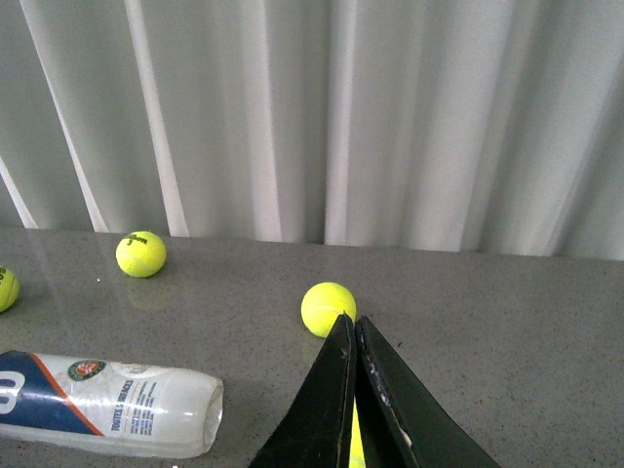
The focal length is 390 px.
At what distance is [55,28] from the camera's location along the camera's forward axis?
1.732ft

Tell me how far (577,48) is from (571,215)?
10.58 inches

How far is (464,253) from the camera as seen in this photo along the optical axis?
2.196 ft

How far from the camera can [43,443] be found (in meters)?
0.367

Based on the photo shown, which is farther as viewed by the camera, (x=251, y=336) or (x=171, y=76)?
(x=171, y=76)

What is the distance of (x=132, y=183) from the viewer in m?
0.692

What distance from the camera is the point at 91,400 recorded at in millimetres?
324

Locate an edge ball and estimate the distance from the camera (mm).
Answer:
(5, 291), 506 mm

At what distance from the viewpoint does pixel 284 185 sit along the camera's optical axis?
0.630 metres

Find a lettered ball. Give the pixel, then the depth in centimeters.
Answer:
(140,253), 55.8 centimeters

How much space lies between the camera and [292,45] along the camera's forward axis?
0.522 m

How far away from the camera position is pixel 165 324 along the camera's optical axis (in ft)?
1.665

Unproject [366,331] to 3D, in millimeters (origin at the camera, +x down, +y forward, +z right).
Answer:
(22, 91, 13)

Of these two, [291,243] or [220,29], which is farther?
[291,243]

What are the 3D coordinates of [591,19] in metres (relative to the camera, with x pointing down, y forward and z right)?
(-0.276, 0.486, 0.352)

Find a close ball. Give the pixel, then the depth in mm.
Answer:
(329, 308), 454 mm

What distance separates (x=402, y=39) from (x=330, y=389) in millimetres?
550

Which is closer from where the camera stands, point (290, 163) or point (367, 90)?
point (367, 90)

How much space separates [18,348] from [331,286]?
0.391m

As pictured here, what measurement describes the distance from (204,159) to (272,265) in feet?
0.686
